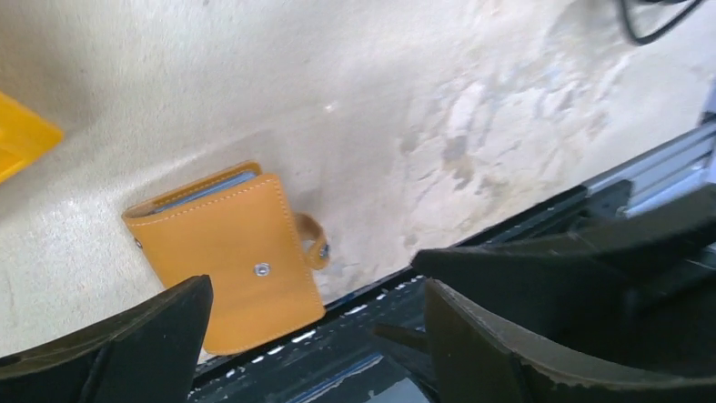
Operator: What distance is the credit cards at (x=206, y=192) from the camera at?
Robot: The z-distance from the camera to the credit cards at (x=206, y=192) is 20 centimeters.
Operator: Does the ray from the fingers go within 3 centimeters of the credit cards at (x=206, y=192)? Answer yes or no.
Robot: no
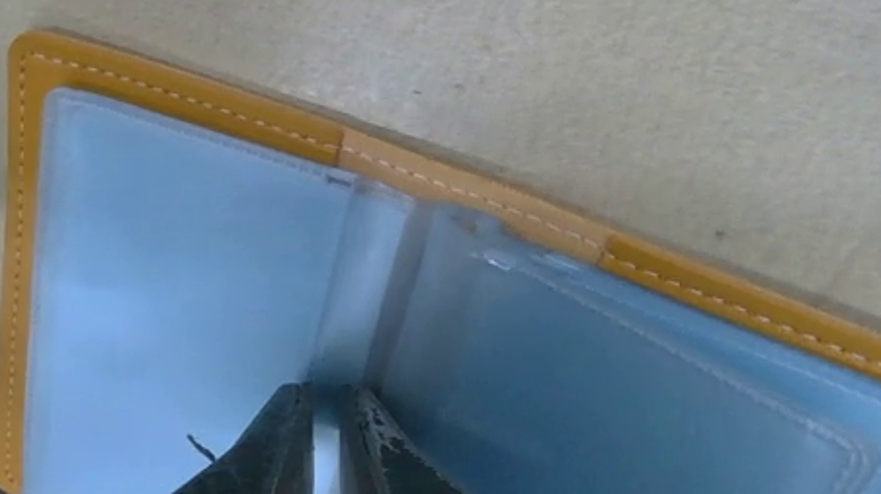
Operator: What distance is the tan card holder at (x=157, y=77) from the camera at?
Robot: The z-distance from the camera to the tan card holder at (x=157, y=77) is 14 centimeters.
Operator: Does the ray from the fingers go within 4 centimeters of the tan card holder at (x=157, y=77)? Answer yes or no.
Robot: no
